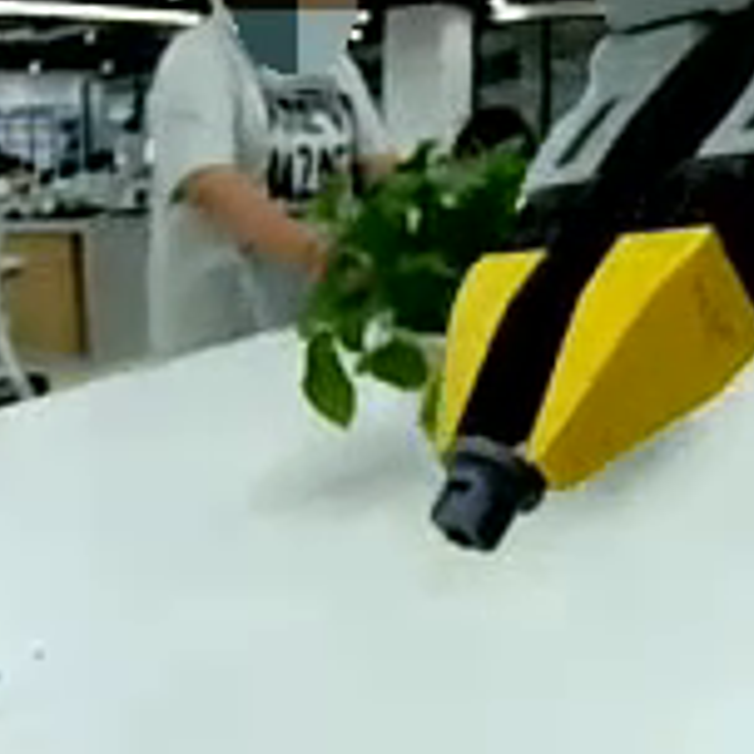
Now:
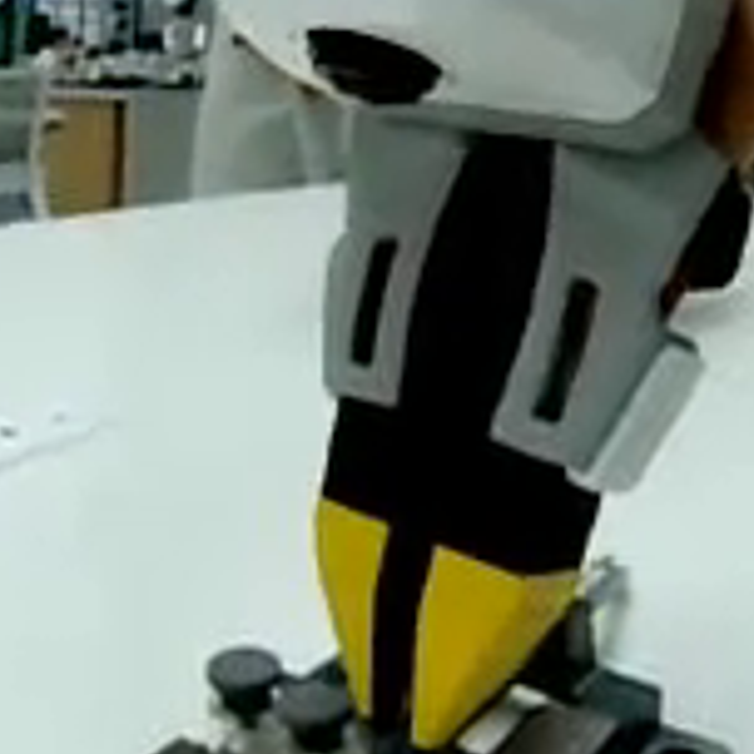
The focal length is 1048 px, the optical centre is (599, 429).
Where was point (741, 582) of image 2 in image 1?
out of view
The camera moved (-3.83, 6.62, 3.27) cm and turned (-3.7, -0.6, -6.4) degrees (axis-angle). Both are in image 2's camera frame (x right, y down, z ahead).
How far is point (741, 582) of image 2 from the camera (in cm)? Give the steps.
Match in image 1: out of view, so can't triangulate
Depth by eye: about 45.8 cm
